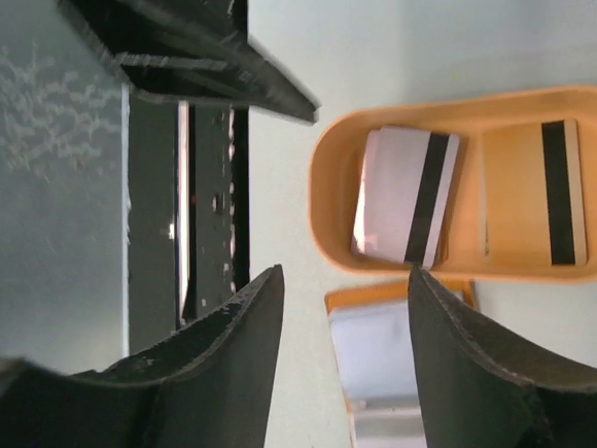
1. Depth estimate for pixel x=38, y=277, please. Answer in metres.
about 0.495 metres
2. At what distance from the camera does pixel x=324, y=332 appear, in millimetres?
about 328 millimetres
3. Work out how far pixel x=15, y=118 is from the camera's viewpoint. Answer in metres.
about 0.524 metres
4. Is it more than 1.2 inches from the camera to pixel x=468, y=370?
yes
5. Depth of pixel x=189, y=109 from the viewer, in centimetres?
about 40.0 centimetres
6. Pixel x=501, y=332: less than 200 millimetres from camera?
yes
